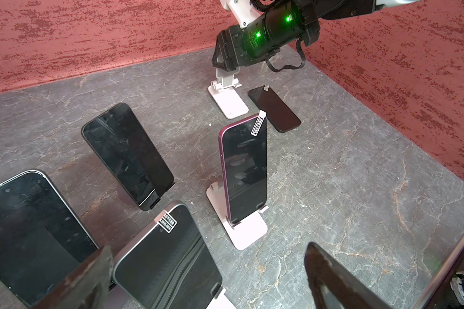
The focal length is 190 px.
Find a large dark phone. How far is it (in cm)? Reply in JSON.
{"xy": [116, 135], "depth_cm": 26.5}
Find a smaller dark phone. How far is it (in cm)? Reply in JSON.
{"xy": [282, 117], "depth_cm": 48.4}
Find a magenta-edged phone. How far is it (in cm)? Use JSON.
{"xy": [243, 148], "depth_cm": 24.4}
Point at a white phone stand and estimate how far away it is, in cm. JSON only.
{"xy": [251, 228], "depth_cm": 32.3}
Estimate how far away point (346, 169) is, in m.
0.421
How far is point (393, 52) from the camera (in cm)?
51.6
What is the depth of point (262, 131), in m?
0.251
